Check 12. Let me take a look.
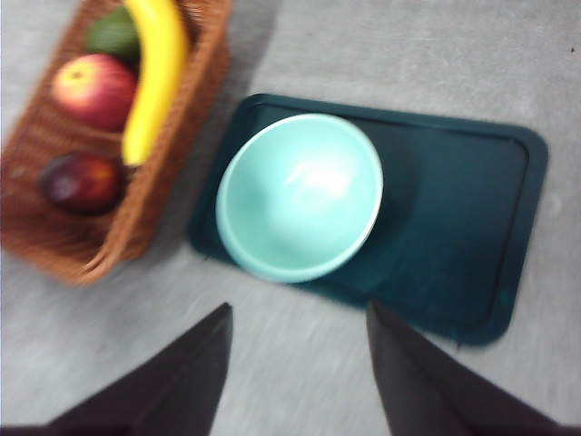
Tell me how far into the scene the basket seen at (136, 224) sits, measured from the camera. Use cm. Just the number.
33.4
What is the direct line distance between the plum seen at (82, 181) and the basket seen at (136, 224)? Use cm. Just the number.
7.0
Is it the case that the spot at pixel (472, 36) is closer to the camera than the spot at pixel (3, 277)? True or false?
true
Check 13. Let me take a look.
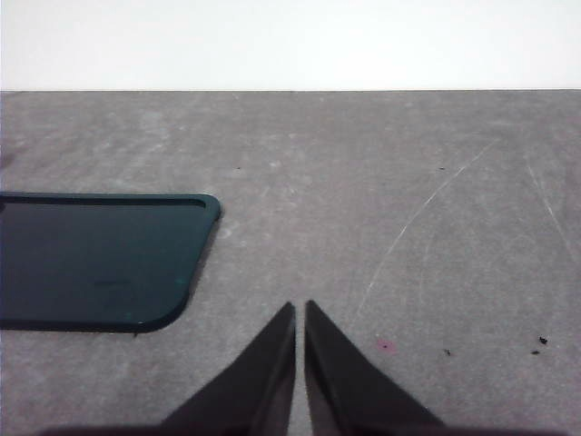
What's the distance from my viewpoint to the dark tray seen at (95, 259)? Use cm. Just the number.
32.2
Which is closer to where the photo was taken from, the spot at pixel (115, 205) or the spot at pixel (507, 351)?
spot at pixel (507, 351)
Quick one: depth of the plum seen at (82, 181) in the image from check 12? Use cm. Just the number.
35.6
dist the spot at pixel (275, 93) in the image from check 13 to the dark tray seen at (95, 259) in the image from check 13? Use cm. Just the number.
44.8
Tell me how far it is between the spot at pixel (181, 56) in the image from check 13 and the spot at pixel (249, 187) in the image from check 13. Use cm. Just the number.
36.2
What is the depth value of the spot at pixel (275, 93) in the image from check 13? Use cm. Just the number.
68.1
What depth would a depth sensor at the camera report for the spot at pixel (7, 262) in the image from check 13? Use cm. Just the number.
32.0
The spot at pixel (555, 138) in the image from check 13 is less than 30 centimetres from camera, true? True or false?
false
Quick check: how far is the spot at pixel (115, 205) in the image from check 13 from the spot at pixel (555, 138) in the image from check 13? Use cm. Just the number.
51.3
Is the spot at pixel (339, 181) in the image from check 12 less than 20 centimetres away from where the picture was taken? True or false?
false
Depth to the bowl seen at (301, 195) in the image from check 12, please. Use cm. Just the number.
34.3
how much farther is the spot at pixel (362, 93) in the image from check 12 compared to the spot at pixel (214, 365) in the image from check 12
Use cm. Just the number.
25.9
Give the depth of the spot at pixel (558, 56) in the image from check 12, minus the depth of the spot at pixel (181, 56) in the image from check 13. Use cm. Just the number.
-34.7
